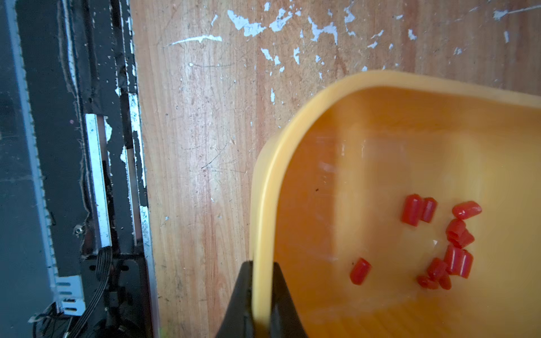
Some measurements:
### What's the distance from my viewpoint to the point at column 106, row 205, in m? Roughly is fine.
0.21 metres from the camera.

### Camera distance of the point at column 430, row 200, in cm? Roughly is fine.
18 centimetres from the camera.

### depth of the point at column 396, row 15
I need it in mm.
About 175 millimetres.

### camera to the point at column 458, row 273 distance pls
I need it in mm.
It's 185 millimetres away.

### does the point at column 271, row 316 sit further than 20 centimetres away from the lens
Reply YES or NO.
NO

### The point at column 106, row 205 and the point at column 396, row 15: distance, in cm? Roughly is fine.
~34 centimetres

